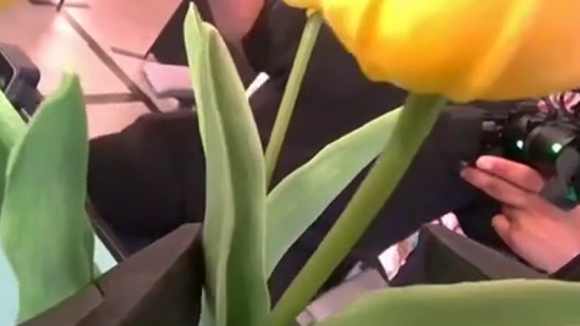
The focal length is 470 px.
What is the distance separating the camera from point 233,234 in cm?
9.1

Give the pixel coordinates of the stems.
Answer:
(351, 228)

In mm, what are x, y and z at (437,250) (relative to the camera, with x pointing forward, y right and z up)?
(96, 30, -18)

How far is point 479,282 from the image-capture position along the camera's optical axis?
0.080 metres

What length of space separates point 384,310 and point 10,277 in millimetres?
325

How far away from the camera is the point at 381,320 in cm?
8.1

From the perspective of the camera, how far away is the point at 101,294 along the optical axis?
67 millimetres

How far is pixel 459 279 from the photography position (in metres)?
0.087

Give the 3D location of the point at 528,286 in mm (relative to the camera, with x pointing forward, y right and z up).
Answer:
(74, 37, -19)

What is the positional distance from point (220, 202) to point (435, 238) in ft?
0.150

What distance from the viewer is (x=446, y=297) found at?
7.8cm

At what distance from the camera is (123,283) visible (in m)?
0.071

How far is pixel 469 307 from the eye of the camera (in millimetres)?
76
